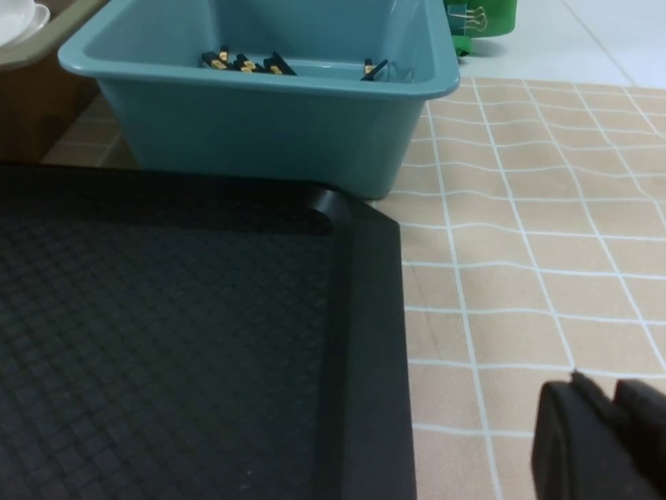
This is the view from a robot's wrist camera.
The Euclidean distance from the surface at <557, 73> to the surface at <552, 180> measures 10 in.
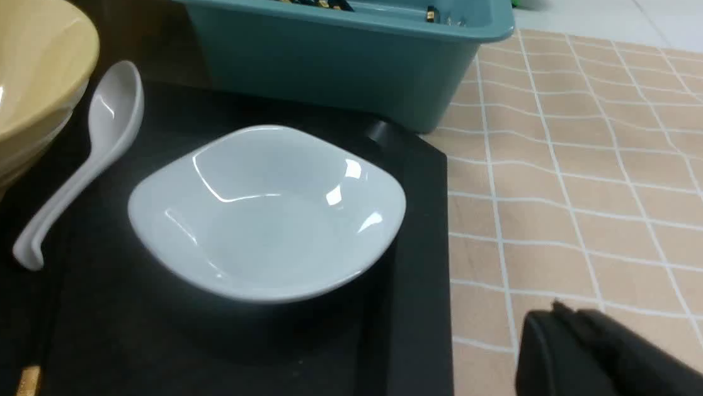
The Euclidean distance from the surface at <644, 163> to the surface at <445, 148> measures 6 in.
